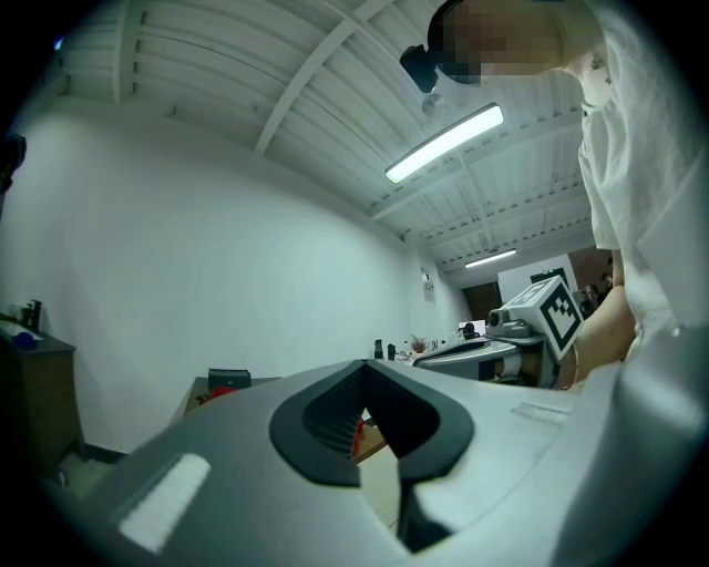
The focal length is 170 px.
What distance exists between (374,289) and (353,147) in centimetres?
168.7

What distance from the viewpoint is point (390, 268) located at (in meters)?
2.554

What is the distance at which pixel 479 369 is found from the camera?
121mm

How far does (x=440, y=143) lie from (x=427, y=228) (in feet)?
6.603

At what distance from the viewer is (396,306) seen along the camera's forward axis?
243.0 cm

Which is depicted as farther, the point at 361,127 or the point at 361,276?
the point at 361,276

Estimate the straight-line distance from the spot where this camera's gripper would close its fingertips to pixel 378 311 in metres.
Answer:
2.037

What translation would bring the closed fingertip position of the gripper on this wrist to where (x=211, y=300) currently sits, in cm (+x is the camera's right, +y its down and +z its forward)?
(-97.4, 6.9, 78.7)

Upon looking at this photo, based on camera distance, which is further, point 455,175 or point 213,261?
point 455,175

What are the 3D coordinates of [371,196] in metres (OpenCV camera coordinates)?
(0.205, -1.216, 2.213)

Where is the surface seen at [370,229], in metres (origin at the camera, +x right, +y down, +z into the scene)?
(0.197, -0.775, 2.397)

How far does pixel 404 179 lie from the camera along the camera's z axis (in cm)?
193.5

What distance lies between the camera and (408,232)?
307.8 centimetres

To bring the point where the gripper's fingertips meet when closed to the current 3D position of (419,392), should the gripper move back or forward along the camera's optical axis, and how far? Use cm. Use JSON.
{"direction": "back", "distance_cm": 4.4}

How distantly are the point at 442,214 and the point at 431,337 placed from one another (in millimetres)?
2097

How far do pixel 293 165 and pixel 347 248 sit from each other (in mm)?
1186

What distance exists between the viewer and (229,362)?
0.889m

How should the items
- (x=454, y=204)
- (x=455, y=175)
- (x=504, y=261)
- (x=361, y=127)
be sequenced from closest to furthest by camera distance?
(x=361, y=127)
(x=455, y=175)
(x=454, y=204)
(x=504, y=261)

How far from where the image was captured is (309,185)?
1725 mm

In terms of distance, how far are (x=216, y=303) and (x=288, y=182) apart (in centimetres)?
135.7

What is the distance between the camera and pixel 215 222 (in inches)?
38.75

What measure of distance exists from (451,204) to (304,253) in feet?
7.772

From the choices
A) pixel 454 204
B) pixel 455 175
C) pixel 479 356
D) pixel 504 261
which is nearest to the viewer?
pixel 479 356

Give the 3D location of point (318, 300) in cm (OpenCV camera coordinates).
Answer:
(-35.6, 17.1, 151.0)

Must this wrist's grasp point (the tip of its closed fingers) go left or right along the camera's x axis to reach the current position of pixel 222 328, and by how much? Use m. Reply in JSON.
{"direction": "left", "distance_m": 0.903}

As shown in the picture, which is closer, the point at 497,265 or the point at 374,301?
the point at 374,301

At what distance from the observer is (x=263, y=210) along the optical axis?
1.280m
